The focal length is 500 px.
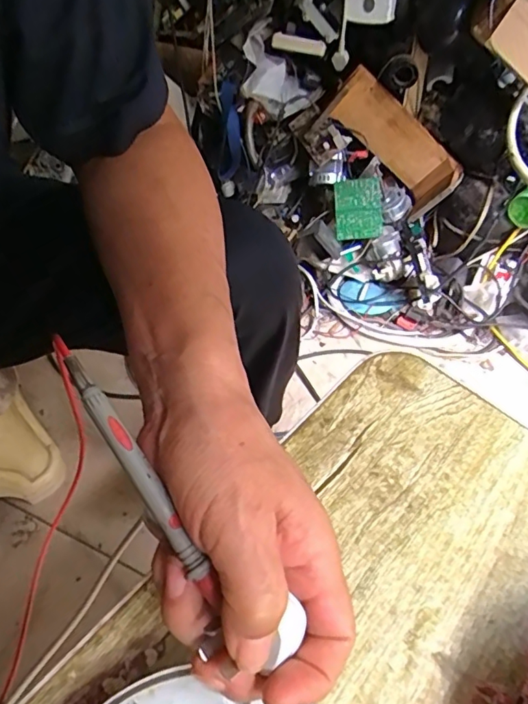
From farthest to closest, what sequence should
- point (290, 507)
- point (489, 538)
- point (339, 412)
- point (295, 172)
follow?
point (295, 172) → point (339, 412) → point (489, 538) → point (290, 507)

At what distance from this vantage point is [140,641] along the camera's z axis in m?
0.264

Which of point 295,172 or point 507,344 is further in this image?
point 295,172

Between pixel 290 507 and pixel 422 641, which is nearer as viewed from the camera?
pixel 290 507

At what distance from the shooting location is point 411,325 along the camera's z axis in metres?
1.036

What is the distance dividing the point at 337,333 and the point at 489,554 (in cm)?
74.0

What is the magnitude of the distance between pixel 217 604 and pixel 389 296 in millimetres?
928

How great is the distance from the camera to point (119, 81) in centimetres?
30.6

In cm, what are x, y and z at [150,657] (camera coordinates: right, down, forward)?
(-5.9, 15.8, 26.0)

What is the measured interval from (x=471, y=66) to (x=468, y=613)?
3.229ft

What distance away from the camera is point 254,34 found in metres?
0.985

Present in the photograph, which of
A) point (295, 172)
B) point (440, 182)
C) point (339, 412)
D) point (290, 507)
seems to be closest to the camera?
point (290, 507)

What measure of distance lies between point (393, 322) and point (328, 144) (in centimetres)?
38.8

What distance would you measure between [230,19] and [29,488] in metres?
0.934

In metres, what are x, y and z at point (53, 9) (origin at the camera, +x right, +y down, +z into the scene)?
(-0.110, -0.178, 0.262)

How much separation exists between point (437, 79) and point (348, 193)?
0.286 m

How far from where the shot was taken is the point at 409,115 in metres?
1.005

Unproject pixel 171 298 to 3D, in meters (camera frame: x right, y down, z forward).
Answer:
(-0.050, -0.029, 0.272)

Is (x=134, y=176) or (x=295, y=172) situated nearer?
(x=134, y=176)

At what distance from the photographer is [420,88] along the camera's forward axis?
40.14 inches

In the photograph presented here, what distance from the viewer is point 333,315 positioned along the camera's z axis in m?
1.044

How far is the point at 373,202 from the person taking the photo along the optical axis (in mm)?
1035

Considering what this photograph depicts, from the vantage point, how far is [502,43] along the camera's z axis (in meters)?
0.801
